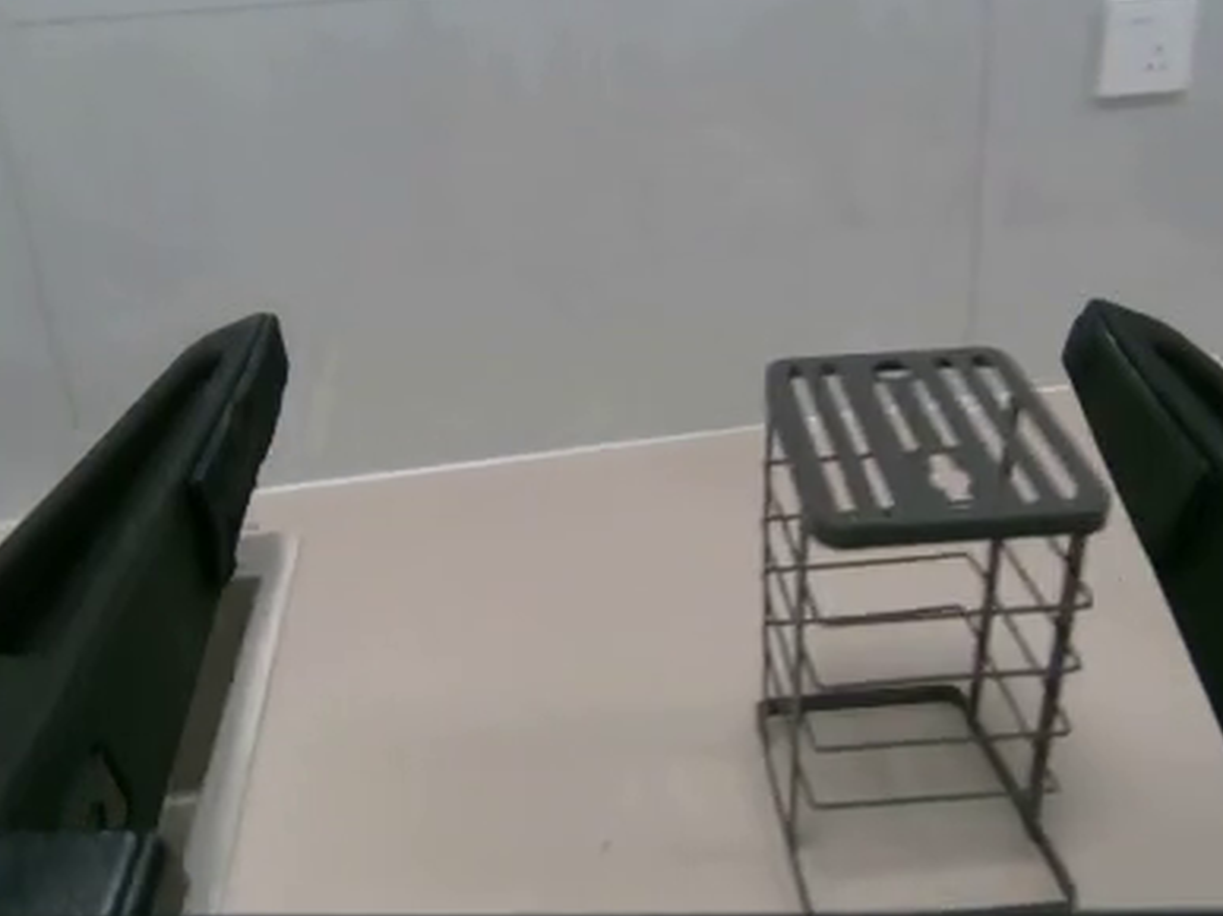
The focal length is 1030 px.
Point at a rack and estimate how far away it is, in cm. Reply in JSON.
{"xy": [933, 497], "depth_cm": 39.3}
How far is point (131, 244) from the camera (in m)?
0.785
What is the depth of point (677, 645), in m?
0.631
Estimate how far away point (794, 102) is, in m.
0.842
